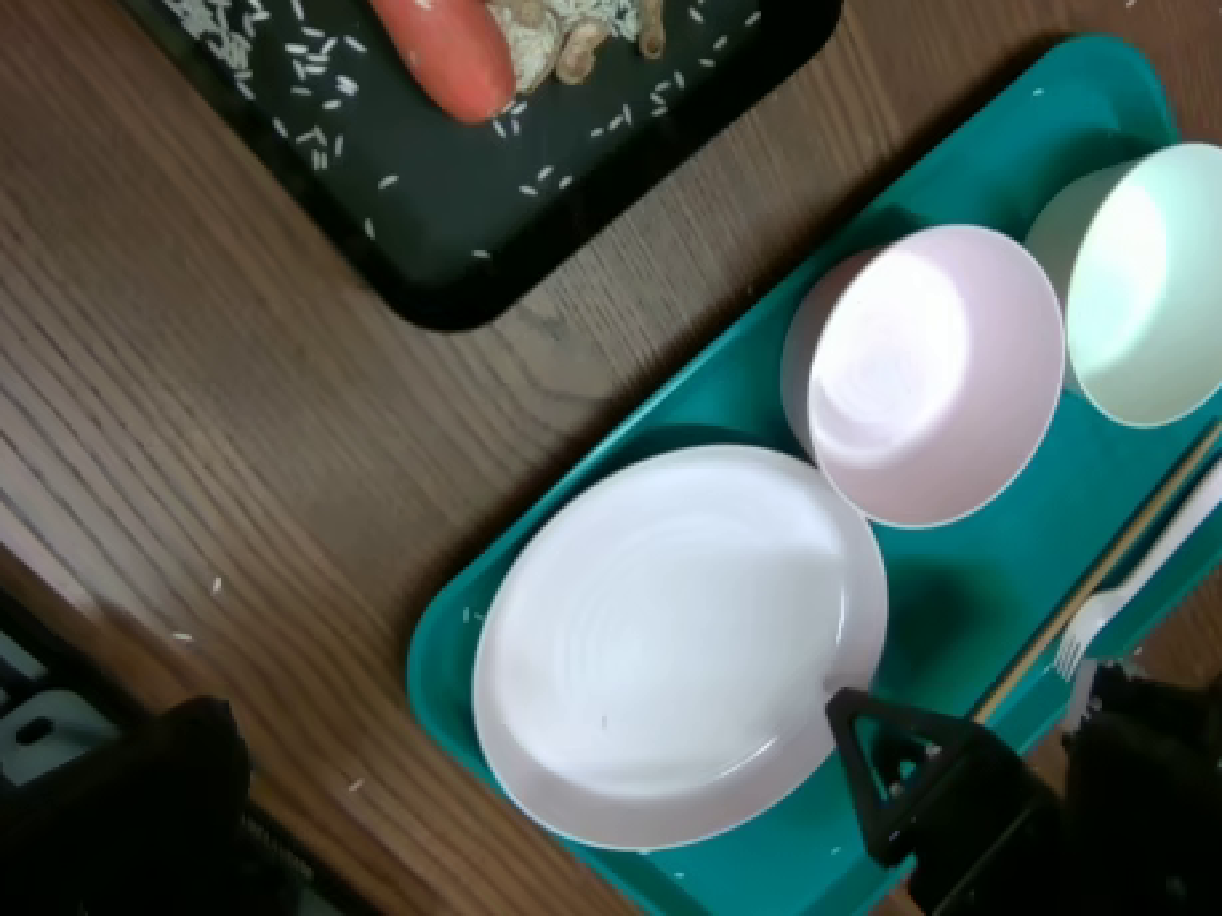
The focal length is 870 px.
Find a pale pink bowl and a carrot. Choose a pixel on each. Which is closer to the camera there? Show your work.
Pale pink bowl: pixel (925, 342), depth: about 36.9 cm
Carrot: pixel (445, 35), depth: about 25.7 cm
Compare the depths: 25.7 < 36.9
Closer: carrot
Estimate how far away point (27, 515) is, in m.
0.28
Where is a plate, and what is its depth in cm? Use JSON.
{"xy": [688, 611], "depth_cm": 37.6}
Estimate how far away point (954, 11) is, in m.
0.35
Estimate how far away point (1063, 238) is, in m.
0.36
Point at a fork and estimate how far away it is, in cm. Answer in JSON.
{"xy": [1108, 600], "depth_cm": 46.7}
